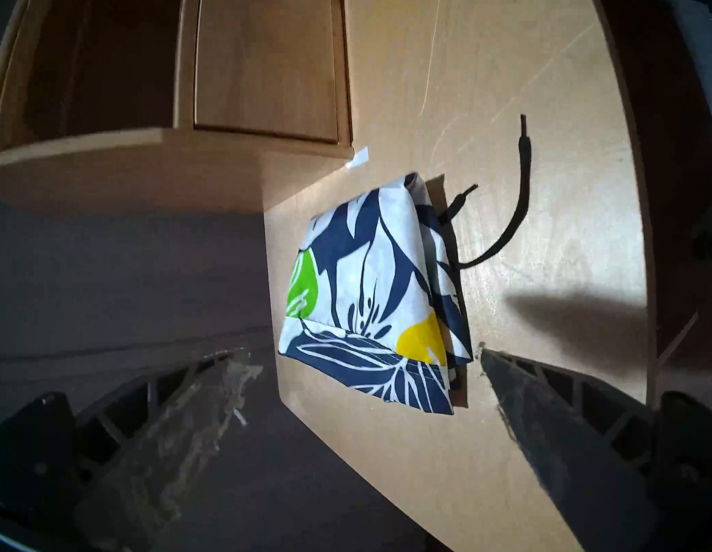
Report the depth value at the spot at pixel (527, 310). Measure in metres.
about 0.186 metres
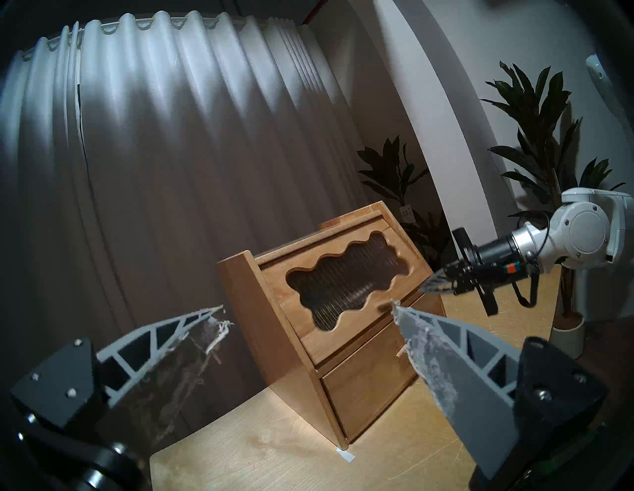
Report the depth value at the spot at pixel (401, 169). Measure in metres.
about 1.686 metres
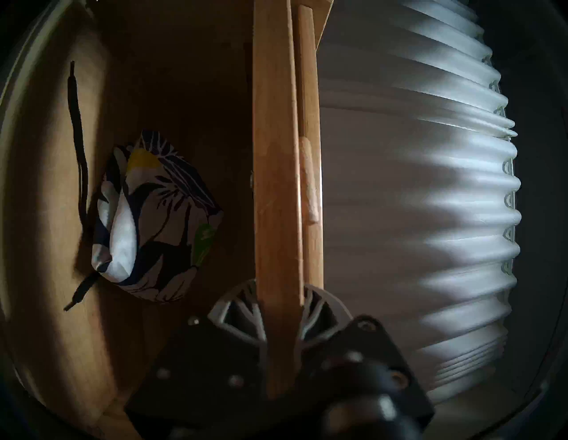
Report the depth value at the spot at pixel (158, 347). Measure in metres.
about 0.266 metres
